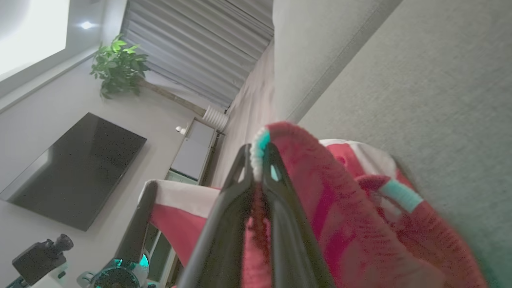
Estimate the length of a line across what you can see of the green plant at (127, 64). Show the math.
Physical size ≈ 70.2 cm
Opposite edges: (99, 78), (147, 55)
Size in pixels = √((147 − 99)² + (78 − 55)²) = 53 px
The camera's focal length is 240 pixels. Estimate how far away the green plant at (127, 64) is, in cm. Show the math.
Distance = focal length × physical size ÷ size in pixels = 240 × 70.2 ÷ 53 = 317.9 cm
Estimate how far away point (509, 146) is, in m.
0.117
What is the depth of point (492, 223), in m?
0.110
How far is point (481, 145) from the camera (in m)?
0.129
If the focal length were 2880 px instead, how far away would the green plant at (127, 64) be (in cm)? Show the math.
Distance = focal length × physical size ÷ size in pixels = 2880 × 70.2 ÷ 53 = 3814.6 cm
